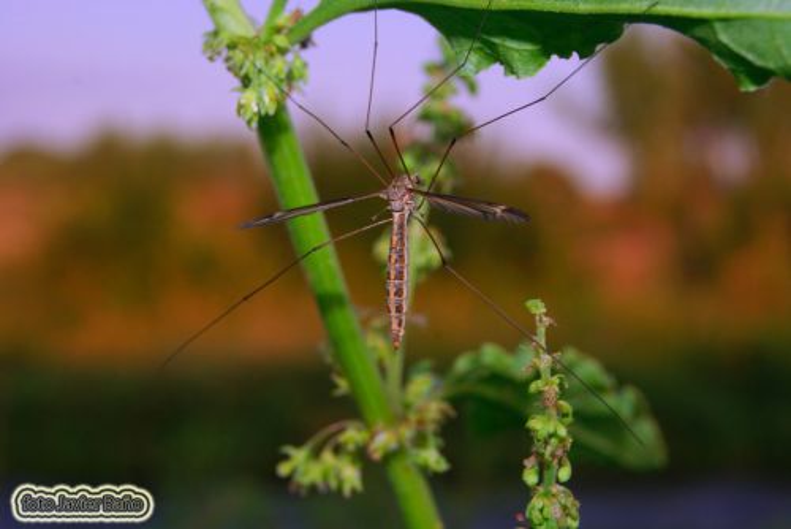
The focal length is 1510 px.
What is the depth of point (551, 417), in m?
0.144
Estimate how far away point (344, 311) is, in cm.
18.7
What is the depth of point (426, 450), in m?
0.191
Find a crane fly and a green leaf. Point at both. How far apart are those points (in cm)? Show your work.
Crane fly: pixel (401, 232), depth ≈ 21.3 cm
Green leaf: pixel (587, 407), depth ≈ 22.2 cm
Difference in the image plane ≈ 3.7 cm
Depth difference = 22.2 − 21.3 = 0.9 cm
Distance = √(difference in the image plane² + depth difference²) = √(3.7² + 0.9²) = 3.8 cm
